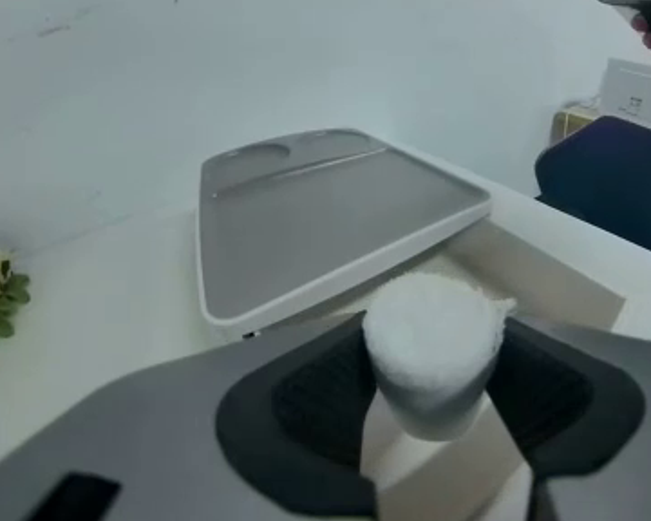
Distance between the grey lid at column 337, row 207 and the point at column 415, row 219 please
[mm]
roughly 57 millimetres
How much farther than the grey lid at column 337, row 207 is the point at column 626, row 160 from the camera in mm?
roughly 154 millimetres
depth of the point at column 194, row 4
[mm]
roughly 272 millimetres
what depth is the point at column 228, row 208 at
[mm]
roughly 216 millimetres
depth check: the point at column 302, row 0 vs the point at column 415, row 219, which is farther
the point at column 302, row 0
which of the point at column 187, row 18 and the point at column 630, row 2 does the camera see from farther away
the point at column 187, row 18
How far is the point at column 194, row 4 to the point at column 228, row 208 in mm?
roughly 313 millimetres
